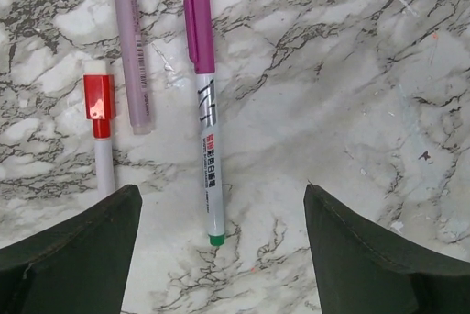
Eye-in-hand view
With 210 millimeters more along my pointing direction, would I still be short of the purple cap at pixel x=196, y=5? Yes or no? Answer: No
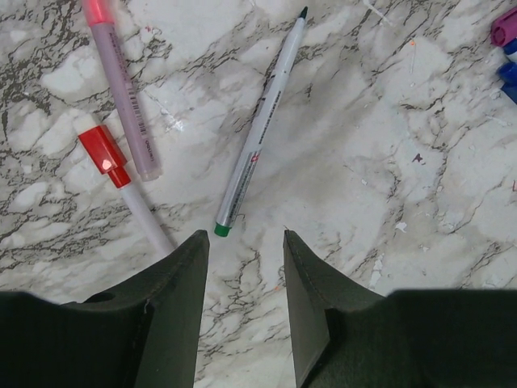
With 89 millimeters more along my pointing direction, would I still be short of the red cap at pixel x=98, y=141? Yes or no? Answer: No
